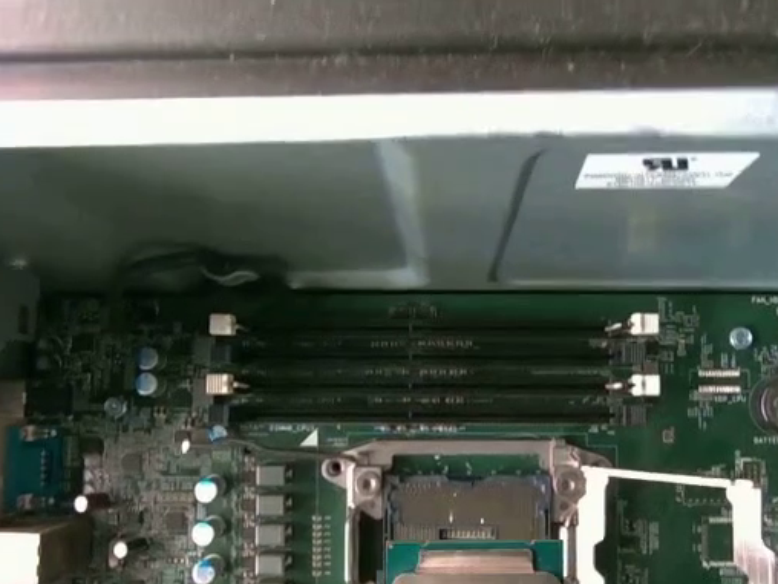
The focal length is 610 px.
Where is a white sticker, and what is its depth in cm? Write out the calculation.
Position in the image: (709, 169)
Endpoints: (581, 170), (743, 170)
Apparent span = 743 - 581 = 162 px
Real span ≈ 3.0 cm
Distance from the camera = focal length * real span / apparent span = 610 * 3.0 / 162 = 11.3 cm
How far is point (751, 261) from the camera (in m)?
0.181
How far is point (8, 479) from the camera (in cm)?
21.0
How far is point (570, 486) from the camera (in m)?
0.210
